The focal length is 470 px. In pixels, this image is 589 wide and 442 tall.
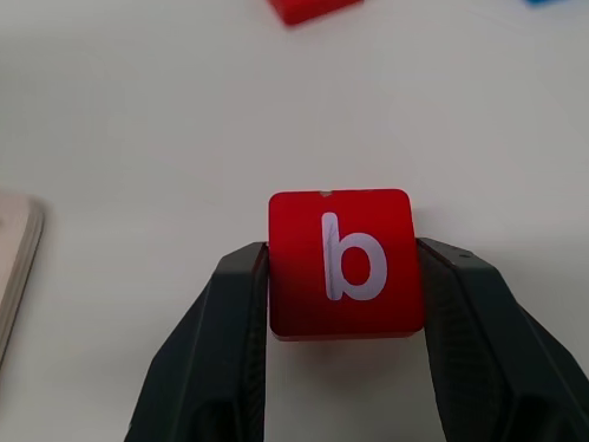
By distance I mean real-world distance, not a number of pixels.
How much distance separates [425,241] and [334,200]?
21 mm

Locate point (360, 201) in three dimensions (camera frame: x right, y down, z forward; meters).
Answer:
(0.014, -0.004, 0.099)

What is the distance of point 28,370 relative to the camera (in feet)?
0.388

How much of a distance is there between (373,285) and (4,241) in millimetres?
107

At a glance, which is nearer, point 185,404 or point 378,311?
point 185,404

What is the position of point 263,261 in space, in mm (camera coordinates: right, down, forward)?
(-6, 8, 91)

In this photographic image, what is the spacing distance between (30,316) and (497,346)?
4.58 inches

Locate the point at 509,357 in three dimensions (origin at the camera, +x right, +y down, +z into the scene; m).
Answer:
(0.029, 0.018, 0.062)

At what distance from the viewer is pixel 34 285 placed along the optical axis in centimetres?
12.8

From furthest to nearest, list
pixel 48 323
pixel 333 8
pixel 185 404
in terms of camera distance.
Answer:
1. pixel 333 8
2. pixel 48 323
3. pixel 185 404

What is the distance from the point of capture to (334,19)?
0.169 metres

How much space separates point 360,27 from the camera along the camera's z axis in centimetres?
16.8

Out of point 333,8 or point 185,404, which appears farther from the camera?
point 333,8

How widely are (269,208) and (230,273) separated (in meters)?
0.023

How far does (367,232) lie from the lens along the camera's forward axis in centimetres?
9.6

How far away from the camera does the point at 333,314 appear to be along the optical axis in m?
0.092

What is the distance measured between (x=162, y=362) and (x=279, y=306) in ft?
0.103

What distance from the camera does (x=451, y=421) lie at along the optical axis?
7.8cm

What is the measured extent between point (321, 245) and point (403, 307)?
0.020m

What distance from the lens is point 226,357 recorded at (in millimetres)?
63

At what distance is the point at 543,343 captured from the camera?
0.065 metres

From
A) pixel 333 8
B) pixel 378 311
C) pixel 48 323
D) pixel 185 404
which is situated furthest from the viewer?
pixel 333 8
